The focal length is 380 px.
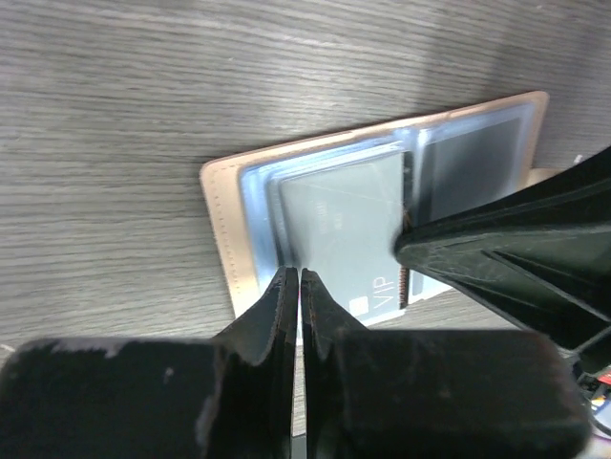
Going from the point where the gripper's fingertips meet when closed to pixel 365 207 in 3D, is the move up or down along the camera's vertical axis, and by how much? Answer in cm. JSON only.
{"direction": "up", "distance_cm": 2.9}

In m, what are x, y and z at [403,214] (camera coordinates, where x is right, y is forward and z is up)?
(0.043, 0.168, 0.008)

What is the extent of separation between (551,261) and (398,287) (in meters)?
0.07

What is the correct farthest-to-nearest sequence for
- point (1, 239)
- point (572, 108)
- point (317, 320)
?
point (572, 108) > point (1, 239) > point (317, 320)

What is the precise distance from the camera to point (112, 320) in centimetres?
14.6

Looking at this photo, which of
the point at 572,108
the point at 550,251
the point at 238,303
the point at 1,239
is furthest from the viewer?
the point at 572,108

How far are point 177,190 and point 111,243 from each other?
0.097 ft

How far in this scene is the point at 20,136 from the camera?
10.5 cm

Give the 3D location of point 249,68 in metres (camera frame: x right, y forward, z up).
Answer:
(-0.018, 0.119, 0.052)

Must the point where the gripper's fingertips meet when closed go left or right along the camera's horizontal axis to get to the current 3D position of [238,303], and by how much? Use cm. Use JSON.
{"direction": "left", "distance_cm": 2.6}

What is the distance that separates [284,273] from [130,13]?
9.3cm

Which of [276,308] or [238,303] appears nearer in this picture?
[276,308]

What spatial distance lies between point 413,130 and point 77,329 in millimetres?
153

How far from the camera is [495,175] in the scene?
0.18 metres

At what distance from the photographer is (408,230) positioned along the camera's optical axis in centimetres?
17.3

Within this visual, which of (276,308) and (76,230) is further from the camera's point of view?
(76,230)

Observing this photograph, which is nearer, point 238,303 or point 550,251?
point 550,251

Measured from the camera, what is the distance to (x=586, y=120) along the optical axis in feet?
0.63

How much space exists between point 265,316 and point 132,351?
63 millimetres

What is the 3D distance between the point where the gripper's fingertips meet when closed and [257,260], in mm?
18

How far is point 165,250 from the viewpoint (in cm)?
13.9

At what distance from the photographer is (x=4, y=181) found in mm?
109

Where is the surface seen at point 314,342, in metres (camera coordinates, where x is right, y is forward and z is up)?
(0.002, 0.077, -0.023)

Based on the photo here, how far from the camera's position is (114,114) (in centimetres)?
11.1

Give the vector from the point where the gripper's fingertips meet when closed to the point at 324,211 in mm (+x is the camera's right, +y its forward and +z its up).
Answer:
(10, 3, 26)

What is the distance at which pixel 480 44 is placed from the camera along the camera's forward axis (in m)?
0.15

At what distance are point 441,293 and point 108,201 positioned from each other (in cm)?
18.0
